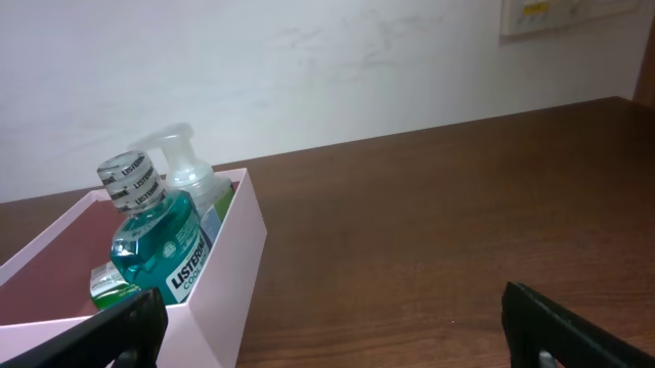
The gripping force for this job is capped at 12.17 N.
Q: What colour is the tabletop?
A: dark brown
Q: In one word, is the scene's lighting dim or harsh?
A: dim
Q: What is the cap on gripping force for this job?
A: 12.17 N
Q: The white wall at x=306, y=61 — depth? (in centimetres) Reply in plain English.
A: Somewhere near 56.0 cm.
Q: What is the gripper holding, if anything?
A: nothing
